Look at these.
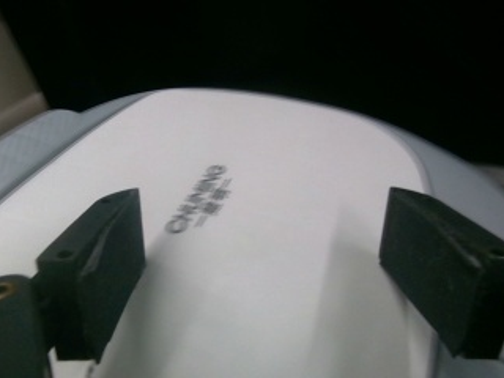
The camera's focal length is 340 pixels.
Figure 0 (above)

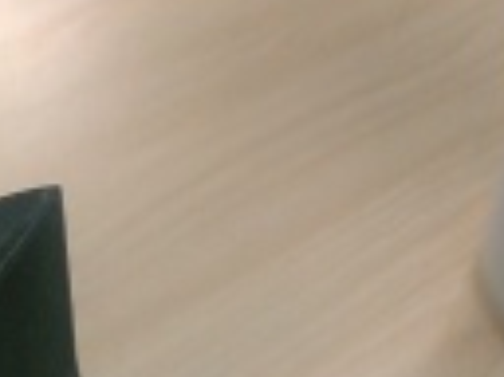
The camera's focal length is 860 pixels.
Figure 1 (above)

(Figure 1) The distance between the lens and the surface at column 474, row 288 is 34 centimeters.
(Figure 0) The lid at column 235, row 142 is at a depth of 16 centimeters.
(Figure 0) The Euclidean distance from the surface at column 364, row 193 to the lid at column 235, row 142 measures 6 centimeters.
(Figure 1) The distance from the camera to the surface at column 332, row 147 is 39 centimeters.
